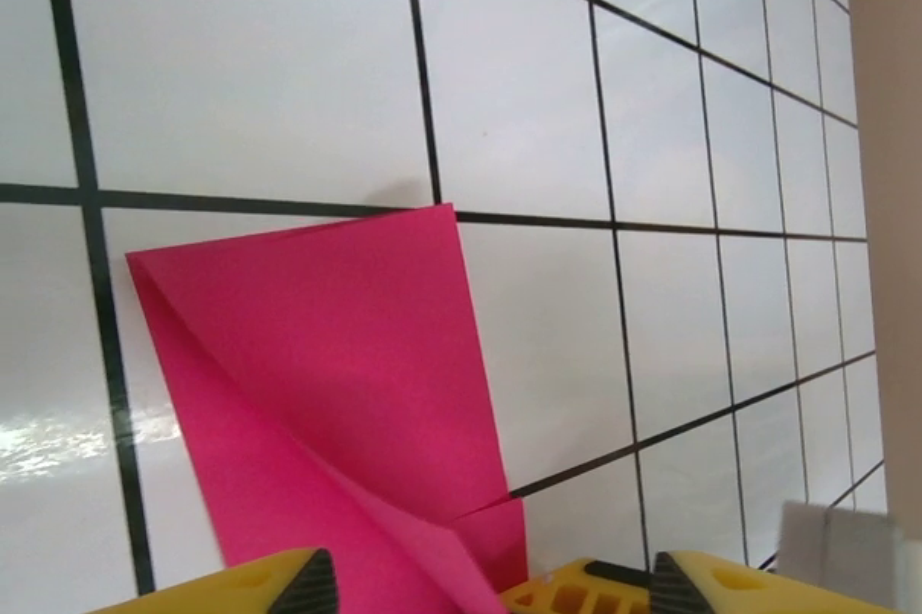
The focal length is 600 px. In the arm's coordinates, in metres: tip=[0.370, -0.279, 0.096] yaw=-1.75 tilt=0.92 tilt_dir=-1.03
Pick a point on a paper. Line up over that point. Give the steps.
Paper: pixel (320, 348)
Where the gripper would land: (259, 513)
Gap right in the image ≈ 0.014 m
Gap up in the image ≈ 0.044 m
Image right, in the arm's axes = (cos(yaw), sin(yaw)) = (cos(-1.75), sin(-1.75)) = (-0.178, -0.984)
Image up, in the arm's axes = (-sin(yaw), cos(yaw)) = (0.984, -0.178)
Move = gap right * image right + gap up * image up = 0.014 * (-0.178, -0.984) + 0.044 * (0.984, -0.178) = (0.041, -0.022) m
New position = tip + move = (0.370, -0.279) + (0.041, -0.022) = (0.411, -0.301) m
Length of the move = sqrt(0.041^2 + (-0.022)^2) = 0.047 m
Lined up before the move (within 0.02 m)? 0.047 >= 0.02, so no
